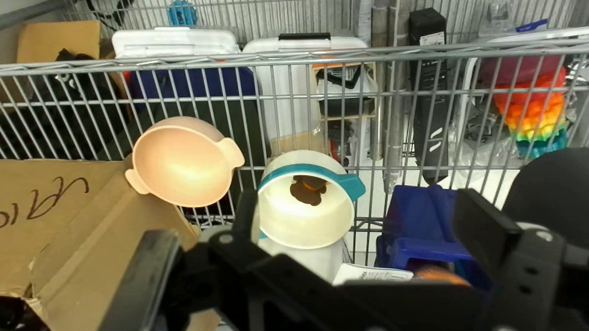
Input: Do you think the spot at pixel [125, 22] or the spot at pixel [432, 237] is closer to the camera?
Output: The spot at pixel [432, 237]
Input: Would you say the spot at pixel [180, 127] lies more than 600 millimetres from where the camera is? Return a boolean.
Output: False
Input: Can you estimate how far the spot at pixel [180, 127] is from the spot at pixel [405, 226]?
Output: Approx. 270 millimetres
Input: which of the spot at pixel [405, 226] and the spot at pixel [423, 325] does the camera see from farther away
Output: The spot at pixel [405, 226]
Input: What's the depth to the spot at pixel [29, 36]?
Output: Approx. 819 millimetres
